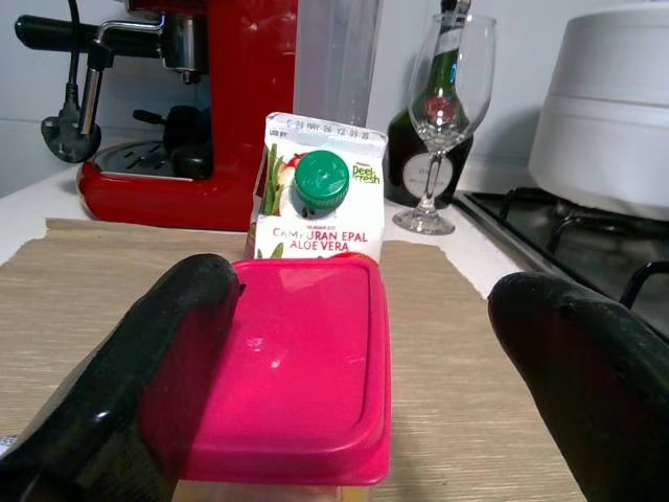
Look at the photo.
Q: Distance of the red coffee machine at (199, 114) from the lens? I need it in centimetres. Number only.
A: 51.1
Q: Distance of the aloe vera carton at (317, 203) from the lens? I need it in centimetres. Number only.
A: 21.4
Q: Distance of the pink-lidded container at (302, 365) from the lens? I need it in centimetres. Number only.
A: 10.5
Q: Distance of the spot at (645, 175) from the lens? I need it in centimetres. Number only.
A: 36.4
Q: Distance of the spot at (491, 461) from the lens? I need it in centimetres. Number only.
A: 16.6
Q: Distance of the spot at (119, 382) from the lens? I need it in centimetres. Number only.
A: 5.7
